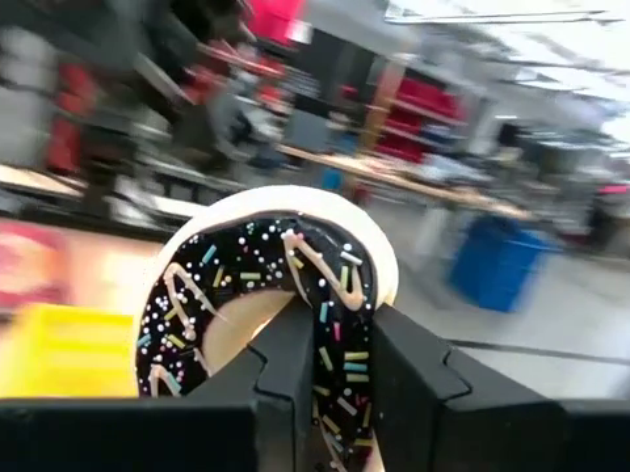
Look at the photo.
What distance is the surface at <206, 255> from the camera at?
Somewhere near 9.9 centimetres.
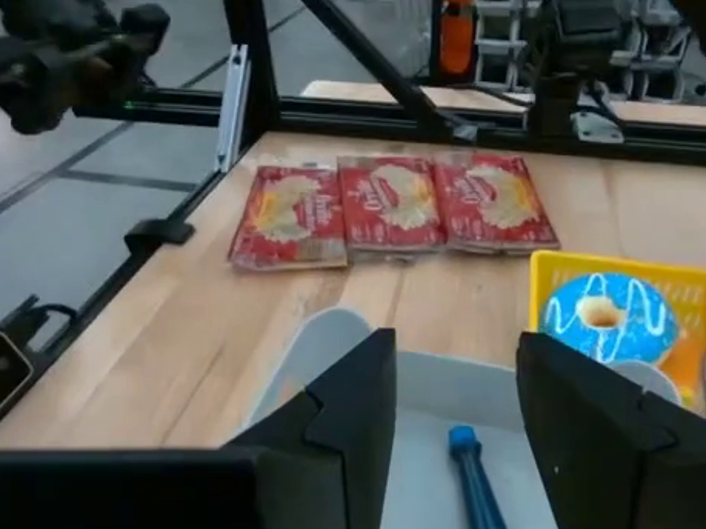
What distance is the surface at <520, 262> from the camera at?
Somewhere near 42.4 centimetres.
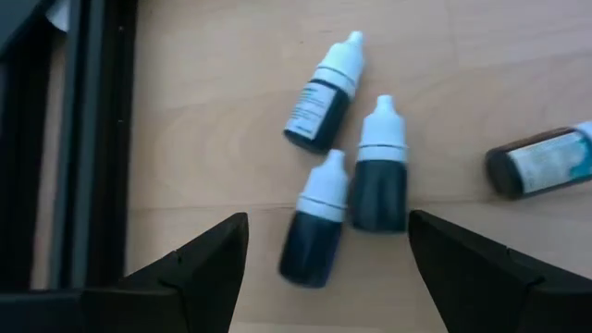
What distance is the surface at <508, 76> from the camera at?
Somewhere near 10.0 centimetres.
